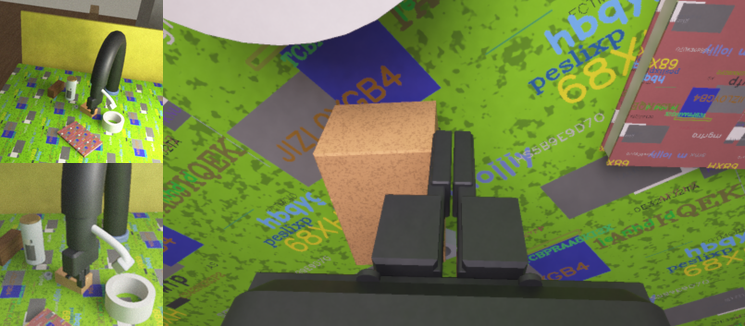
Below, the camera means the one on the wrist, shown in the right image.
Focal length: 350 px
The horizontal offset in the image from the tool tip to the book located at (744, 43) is 109 mm to the right.
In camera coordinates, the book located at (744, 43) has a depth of 131 mm.
